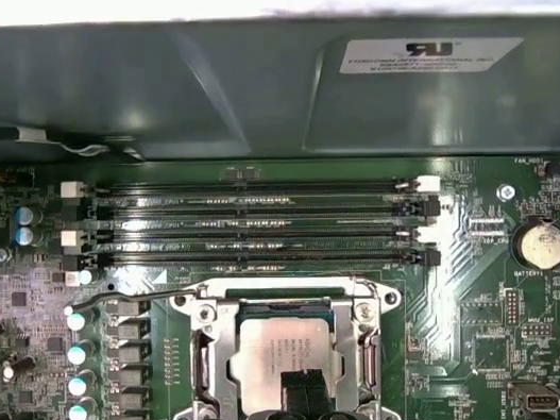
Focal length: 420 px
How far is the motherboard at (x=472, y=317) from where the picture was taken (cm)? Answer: 18.7 cm
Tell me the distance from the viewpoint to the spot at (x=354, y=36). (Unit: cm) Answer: 7.2 cm
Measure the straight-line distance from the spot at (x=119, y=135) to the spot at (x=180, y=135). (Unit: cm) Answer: 2.3 cm
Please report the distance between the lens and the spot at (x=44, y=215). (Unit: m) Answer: 0.190 m
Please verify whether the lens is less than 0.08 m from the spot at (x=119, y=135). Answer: no
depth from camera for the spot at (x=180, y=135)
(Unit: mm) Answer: 155 mm
